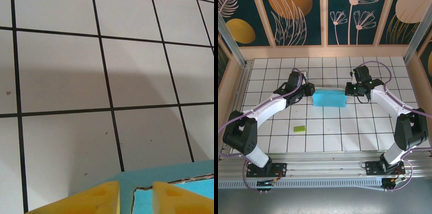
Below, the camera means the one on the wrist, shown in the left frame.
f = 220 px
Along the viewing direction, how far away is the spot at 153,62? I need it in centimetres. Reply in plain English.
The spot at 153,62 has a depth from the camera of 31.1 centimetres.
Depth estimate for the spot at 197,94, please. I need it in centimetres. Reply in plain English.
From where the picture was taken, the spot at 197,94 is about 31.9 centimetres away.
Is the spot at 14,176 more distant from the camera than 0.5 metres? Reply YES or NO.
NO
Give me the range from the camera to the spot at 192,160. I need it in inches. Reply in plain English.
The distance from the camera to the spot at 192,160 is 11.1 inches.
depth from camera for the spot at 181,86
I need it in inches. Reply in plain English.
The estimated depth of the spot at 181,86 from the camera is 12.4 inches.
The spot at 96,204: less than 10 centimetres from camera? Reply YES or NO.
YES
